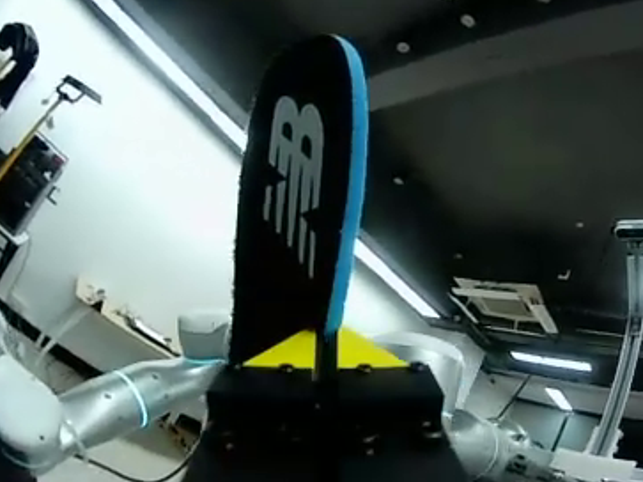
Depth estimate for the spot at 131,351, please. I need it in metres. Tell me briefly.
Depth: 2.8 metres.
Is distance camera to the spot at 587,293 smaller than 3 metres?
no
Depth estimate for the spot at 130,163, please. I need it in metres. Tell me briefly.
2.7 metres.
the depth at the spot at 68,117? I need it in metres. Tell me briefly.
2.4 metres, roughly.
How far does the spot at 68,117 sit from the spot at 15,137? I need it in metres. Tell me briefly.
Around 0.5 metres.
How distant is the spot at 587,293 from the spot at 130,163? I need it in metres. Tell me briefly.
Estimated: 5.1 metres.
